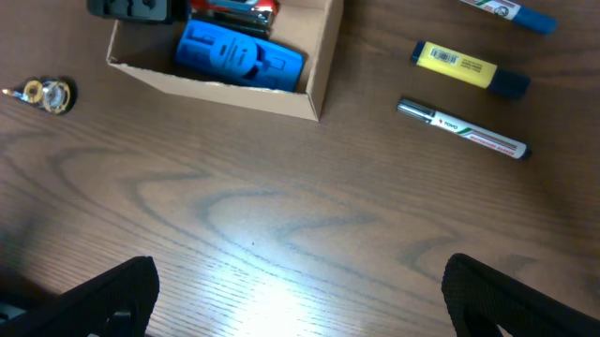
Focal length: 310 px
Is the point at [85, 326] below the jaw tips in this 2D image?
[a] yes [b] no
a
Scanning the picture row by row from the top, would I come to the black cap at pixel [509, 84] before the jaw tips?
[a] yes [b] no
a
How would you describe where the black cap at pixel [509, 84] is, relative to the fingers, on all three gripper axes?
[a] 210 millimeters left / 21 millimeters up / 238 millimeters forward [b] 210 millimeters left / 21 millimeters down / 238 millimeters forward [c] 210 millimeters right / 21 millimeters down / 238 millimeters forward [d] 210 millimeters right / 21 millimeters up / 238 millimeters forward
d
